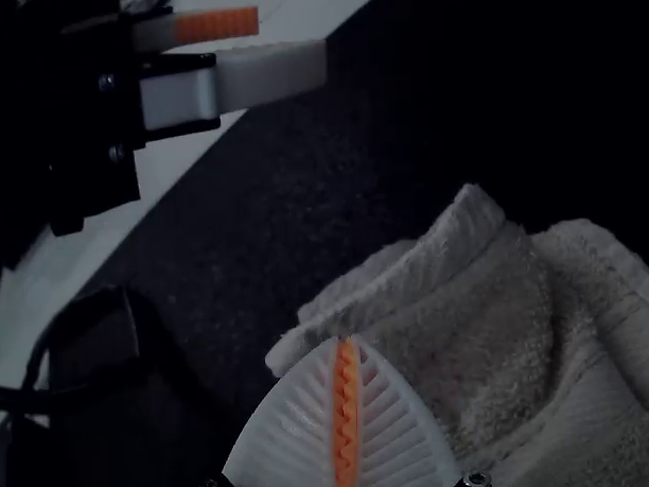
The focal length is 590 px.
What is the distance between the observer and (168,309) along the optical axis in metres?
0.352

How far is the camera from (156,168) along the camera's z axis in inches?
19.41

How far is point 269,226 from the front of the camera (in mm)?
327

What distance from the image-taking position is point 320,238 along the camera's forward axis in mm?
292

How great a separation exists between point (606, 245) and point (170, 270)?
0.941ft

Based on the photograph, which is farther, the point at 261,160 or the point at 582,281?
the point at 261,160

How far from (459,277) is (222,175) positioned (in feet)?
0.895

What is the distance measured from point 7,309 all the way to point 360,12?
0.537 m

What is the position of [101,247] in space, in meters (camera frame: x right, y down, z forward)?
(-0.200, 0.003, 0.491)

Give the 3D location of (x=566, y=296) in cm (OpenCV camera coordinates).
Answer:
(7.1, 1.5, 15.8)

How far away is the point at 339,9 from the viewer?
1.430 ft

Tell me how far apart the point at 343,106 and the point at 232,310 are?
13.7cm

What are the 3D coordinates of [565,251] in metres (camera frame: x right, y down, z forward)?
(0.074, 0.002, 0.167)

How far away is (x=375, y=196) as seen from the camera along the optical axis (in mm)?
282

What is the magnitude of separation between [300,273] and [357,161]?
0.067 meters

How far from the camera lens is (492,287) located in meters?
0.153

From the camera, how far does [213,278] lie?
0.335 m

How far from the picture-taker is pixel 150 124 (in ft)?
0.459

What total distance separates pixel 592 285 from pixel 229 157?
296 millimetres

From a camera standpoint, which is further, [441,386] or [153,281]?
[153,281]

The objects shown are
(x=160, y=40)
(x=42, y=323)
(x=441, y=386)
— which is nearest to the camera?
(x=441, y=386)

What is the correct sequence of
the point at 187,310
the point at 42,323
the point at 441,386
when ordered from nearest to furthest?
the point at 441,386 < the point at 187,310 < the point at 42,323

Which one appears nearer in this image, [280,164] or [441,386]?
[441,386]
